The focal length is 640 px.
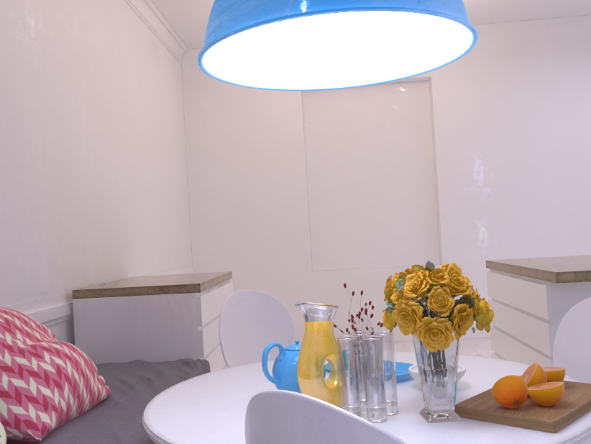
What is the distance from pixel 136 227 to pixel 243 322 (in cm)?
213

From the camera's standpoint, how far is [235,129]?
6166 millimetres

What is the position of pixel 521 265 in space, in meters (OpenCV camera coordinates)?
(1.09, 0.21, 3.12)

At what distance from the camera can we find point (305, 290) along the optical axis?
6.10m

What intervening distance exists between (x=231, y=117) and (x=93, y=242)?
285 cm

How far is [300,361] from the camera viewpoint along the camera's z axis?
1.46 metres

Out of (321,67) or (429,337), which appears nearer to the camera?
(429,337)

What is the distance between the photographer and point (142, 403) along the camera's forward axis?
2.24 metres

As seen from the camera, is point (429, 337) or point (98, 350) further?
point (98, 350)

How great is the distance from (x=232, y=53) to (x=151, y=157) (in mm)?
3609

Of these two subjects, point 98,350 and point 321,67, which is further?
point 98,350

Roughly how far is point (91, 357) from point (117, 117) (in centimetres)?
171

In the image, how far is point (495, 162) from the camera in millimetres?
6031

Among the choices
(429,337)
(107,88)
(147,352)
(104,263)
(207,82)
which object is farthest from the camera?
(207,82)

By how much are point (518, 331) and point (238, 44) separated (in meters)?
2.32

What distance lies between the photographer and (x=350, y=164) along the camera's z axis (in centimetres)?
624

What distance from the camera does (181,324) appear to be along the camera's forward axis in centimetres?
313

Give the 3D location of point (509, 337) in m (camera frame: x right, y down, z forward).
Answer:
(1.12, 0.60, 3.38)

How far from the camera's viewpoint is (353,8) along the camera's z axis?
1.04 meters

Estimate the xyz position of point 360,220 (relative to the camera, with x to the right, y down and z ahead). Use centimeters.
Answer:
(63, -1, 622)

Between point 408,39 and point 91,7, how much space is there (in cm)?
289

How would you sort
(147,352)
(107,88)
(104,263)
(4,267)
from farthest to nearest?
(107,88) > (104,263) > (147,352) > (4,267)

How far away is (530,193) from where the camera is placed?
6007mm
